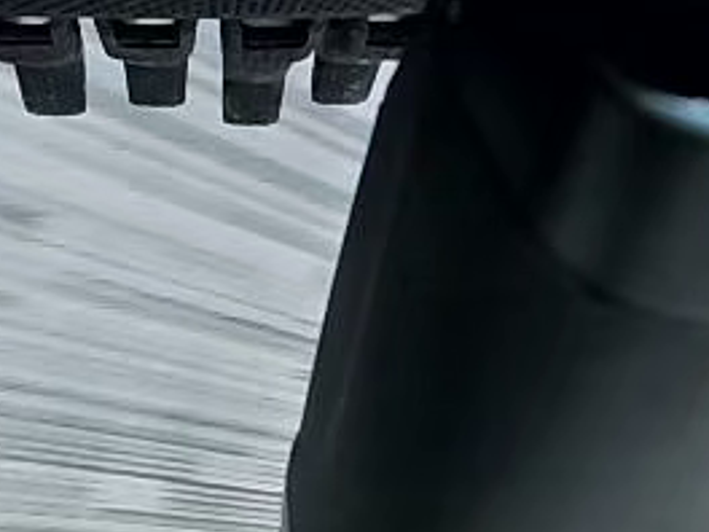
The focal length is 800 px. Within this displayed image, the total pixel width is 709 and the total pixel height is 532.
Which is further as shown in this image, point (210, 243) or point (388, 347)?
point (210, 243)

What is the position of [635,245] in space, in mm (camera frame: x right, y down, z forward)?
(16, -1, 49)

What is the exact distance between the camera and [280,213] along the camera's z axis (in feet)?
2.89

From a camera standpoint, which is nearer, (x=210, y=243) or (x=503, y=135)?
(x=503, y=135)

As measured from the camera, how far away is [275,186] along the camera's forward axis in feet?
2.86

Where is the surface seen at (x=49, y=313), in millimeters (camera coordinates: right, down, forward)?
(-268, 42, 672)

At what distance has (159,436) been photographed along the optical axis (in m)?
0.76

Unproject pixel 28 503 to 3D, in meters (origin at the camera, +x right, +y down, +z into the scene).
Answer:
(-0.280, 0.206, 0.658)

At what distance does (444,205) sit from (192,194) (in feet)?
2.48

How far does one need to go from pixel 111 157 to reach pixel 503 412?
0.71 meters

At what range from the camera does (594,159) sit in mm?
48

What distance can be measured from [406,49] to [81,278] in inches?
26.94

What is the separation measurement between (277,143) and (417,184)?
32.88 inches

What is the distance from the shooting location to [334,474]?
0.07 m

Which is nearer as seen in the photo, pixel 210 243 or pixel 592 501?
pixel 592 501

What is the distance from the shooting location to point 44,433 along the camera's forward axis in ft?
2.19

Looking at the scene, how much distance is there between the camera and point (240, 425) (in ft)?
2.75

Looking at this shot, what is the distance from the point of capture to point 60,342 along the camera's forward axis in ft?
2.23

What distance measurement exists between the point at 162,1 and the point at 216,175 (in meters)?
0.75

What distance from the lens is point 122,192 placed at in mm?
726
